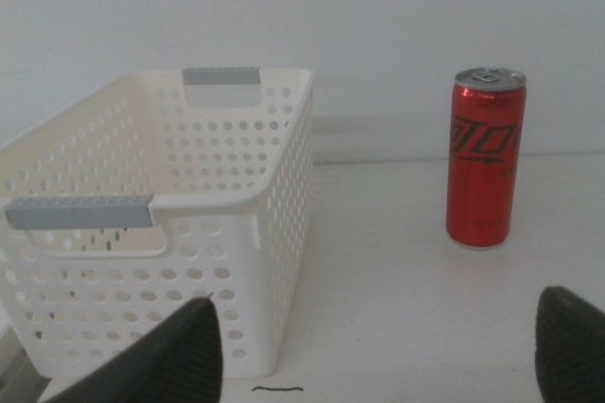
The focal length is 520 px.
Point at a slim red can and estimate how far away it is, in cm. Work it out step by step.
Location: (486, 157)
Edge pixels: (470, 245), (492, 68)
Apparent span = √((492 − 470)² + (245 − 68)²) = 178 px
True span ≈ 15.3 cm
Distance = focal length × true span ÷ apparent span = 520 × 15.3 ÷ 178 = 44.7 cm
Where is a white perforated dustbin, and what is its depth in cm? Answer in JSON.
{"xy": [270, 220], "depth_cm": 30.8}
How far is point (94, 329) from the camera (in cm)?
31.2
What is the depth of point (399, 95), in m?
0.607
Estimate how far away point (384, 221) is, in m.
0.522
